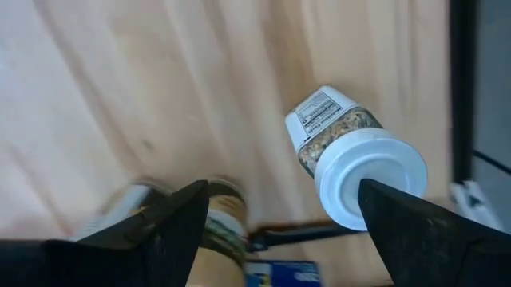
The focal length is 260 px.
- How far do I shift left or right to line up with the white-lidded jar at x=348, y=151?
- 2.7cm to the right, approximately.
